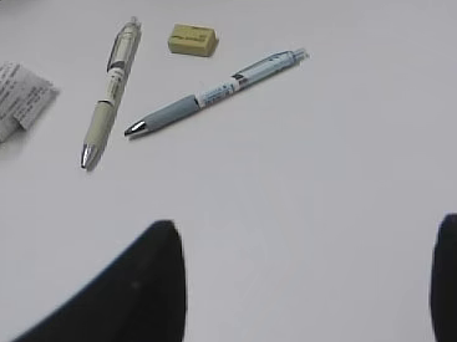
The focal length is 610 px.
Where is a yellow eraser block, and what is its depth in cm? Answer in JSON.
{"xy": [187, 39], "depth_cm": 46.3}
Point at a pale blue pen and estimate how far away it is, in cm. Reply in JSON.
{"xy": [270, 66], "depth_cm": 44.7}
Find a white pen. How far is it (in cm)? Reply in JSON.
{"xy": [118, 67], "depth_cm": 45.3}
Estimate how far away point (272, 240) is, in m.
0.368
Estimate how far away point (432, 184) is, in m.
0.386
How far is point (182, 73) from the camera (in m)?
0.456
